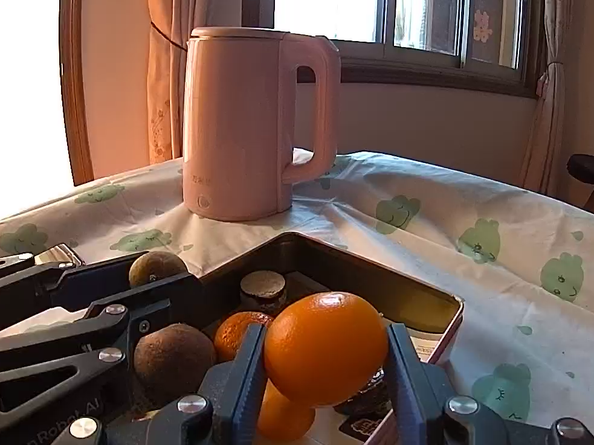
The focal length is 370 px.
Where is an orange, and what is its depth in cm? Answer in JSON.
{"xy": [327, 340], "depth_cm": 10.1}
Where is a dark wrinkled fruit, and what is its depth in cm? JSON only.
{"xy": [173, 359], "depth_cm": 17.2}
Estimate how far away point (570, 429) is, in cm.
6.0
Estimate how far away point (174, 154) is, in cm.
92.2
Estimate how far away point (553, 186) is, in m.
2.041
